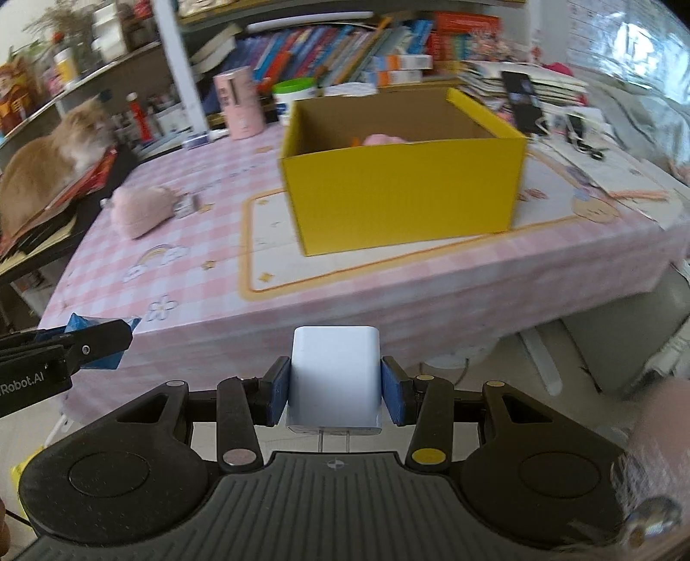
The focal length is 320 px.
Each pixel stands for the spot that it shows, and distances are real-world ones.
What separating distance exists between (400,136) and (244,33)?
0.54 m

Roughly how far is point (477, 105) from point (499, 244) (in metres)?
0.18

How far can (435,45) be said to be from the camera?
664 millimetres

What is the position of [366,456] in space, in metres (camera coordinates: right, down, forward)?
(0.007, 0.033, 0.057)

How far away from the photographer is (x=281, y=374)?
0.12 m

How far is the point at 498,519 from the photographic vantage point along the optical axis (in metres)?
0.04

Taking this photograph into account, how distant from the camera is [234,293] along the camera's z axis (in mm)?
325

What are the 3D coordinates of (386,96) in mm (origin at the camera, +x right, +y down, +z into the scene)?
(77, -272, 400)

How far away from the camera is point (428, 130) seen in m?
0.44

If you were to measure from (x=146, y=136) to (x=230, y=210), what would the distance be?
47.2 cm

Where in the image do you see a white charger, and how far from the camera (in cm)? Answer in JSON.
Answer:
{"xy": [334, 380], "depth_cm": 12.7}

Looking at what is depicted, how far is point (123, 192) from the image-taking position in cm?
39.5

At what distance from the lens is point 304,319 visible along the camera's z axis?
0.32 metres

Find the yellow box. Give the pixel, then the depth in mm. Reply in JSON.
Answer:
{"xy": [403, 190], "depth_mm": 287}

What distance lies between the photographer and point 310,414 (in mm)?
121

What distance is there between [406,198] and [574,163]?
393mm

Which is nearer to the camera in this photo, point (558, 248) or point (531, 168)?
point (558, 248)

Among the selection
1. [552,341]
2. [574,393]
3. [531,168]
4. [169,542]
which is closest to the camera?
[169,542]

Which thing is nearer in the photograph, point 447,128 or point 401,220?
point 401,220
